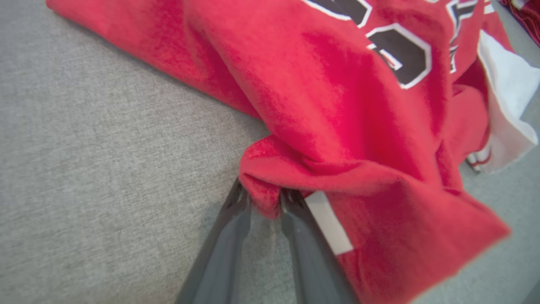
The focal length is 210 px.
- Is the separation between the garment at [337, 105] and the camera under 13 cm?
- Yes
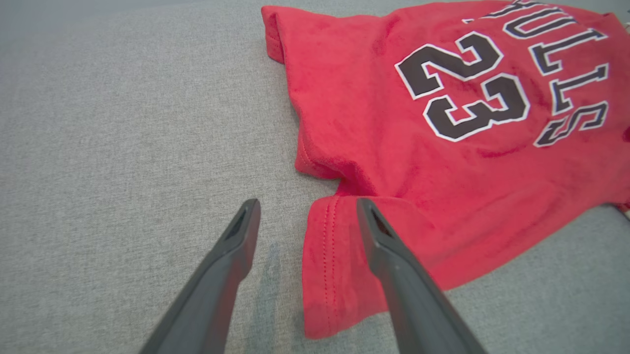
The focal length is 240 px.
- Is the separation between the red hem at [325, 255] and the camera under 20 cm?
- Yes
